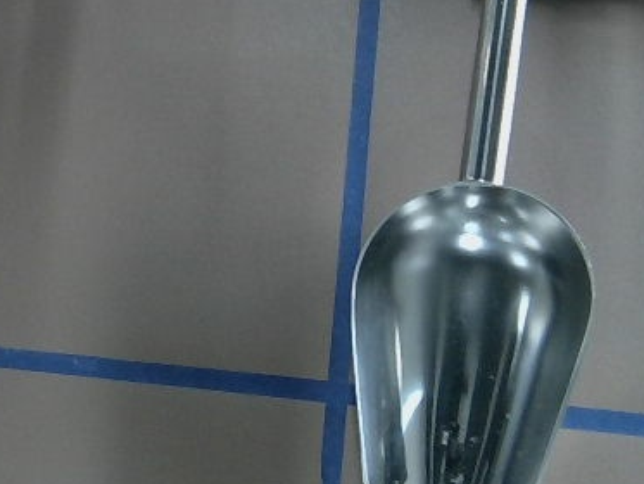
[request] what is distance of point (608,403) to the camera
[reply] 37.4 centimeters
[request] Measure point (599,403) to point (216,52), straight line.
[reply] 24.8 centimeters
[request] Roughly how far is point (90,87) from point (50,318) in the actual scene?
[reply] 12.0 centimeters
[request] What is the Euclidean distance between point (45,70) and point (608,403)?
[reply] 31.9 centimeters
[request] Need depth of point (599,403) from the camera.
[reply] 37.4 centimeters
[request] Distance of point (45,70) from the lens?
[reply] 40.5 centimeters
